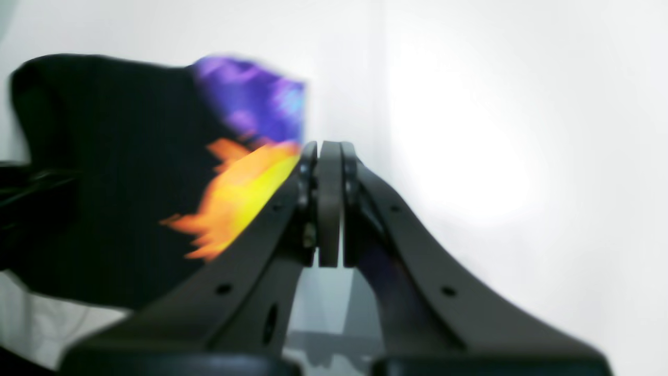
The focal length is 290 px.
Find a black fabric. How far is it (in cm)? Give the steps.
Location: (119, 123)
Edges: (97, 304), (128, 61)
Span in pixels = sqrt((128 - 97)^2 + (304 - 61)^2) = 245 px
Real span ≈ 21.0 cm
Depth = focal length * real span / span in pixels = 290 * 21.0 / 245 = 24.9 cm
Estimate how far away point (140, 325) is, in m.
0.048
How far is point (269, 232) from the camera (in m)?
0.075
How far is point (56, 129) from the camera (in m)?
0.257
